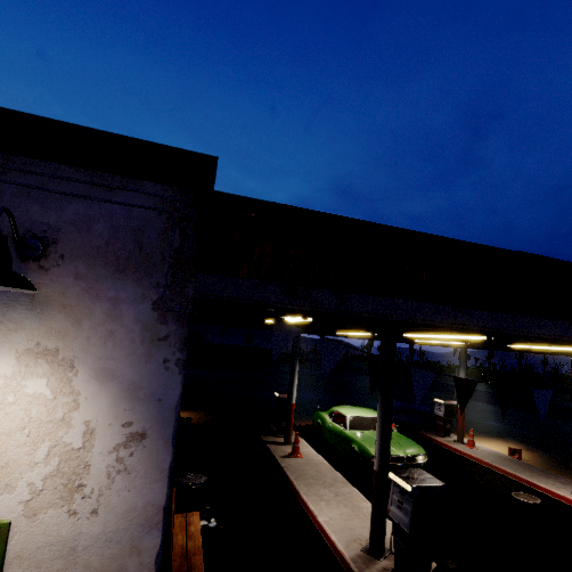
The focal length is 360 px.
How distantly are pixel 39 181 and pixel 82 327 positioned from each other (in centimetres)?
100

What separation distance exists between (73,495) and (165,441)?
2.00ft

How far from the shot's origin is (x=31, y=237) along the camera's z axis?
8.09ft

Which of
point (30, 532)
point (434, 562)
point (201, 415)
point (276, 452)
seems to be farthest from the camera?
point (201, 415)

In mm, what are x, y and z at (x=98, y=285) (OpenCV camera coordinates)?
(-1259, 3, 2533)

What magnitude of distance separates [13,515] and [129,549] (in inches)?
28.6

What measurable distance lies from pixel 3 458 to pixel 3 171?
1801mm

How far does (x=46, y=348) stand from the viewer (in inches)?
95.0

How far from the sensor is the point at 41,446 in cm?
234

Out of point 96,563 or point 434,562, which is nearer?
point 96,563

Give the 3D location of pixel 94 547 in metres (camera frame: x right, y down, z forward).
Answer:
(-1.22, 1.68, 2.35)

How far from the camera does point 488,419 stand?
20.0 meters

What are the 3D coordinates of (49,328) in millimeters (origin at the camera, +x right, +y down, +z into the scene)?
(-1519, 282, 2429)

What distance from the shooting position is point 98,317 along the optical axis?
2.51m

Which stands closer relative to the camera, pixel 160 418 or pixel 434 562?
pixel 160 418

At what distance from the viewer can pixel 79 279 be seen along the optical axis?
2.51 m

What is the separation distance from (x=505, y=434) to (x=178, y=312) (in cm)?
1916

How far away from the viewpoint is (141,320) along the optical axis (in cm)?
258

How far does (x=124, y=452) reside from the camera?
2.46 meters

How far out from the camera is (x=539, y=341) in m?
7.62

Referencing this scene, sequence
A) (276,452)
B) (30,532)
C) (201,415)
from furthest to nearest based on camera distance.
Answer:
(201,415), (276,452), (30,532)

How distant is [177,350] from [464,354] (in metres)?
14.6
